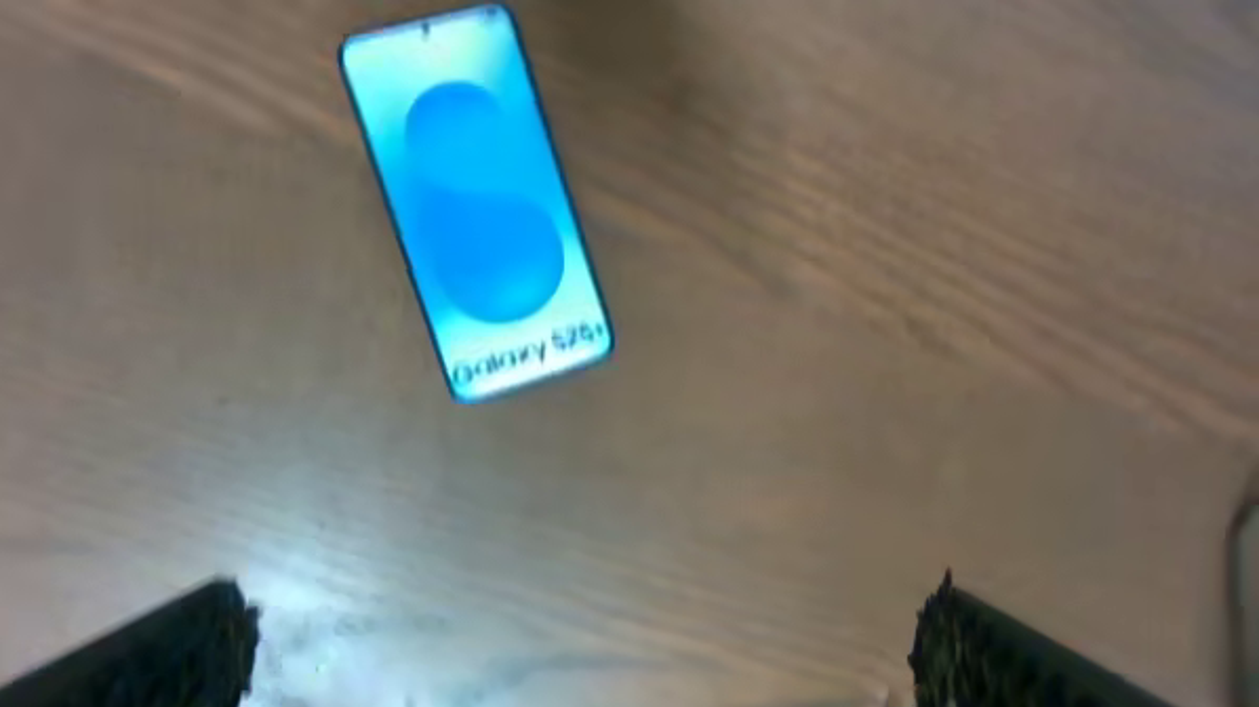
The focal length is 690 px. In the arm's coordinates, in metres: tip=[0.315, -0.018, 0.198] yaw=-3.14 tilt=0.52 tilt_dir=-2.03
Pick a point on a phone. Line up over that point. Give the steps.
Phone: pixel (438, 76)
Where the gripper would land: (467, 460)
Error right in the picture ~ -0.015 m
Error up in the picture ~ 0.160 m
Picture right, in the arm's axes = (cos(yaw), sin(yaw)) = (cos(-3.14), sin(-3.14)) = (-1.000, -0.002)
Picture up, in the arm's axes = (-sin(yaw), cos(yaw)) = (0.002, -1.000)
Move = error right * picture right + error up * picture up = -0.015 * (-1.000, -0.002) + 0.160 * (0.002, -1.000) = (0.015, -0.160) m
New position = tip + move = (0.315, -0.018) + (0.015, -0.160) = (0.330, -0.178) m
Distance to move = sqrt(0.015**2 + (-0.160)**2) = 0.161 m
Lined up before moving (within 0.02 m)? 0.161 >= 0.02, so no
